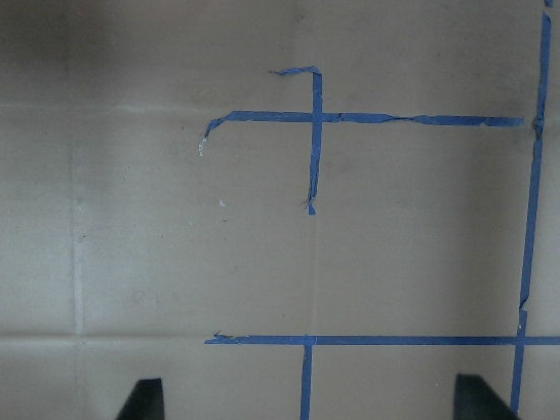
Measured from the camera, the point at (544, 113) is 50.9 centimetres away.
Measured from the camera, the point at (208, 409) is 51.6 centimetres away.
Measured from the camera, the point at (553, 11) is 49.9 centimetres away.
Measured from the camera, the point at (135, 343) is 50.2 centimetres away.
